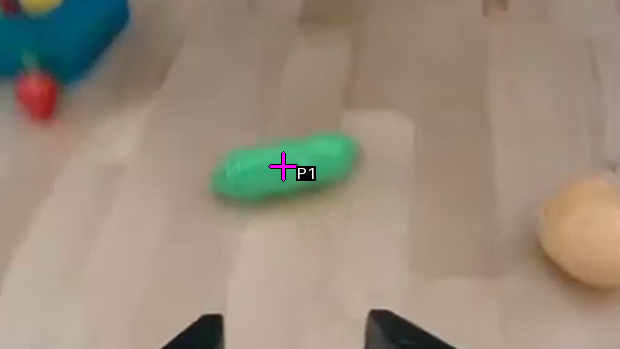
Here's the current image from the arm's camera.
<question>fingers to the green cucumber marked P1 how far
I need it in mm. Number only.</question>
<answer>229</answer>
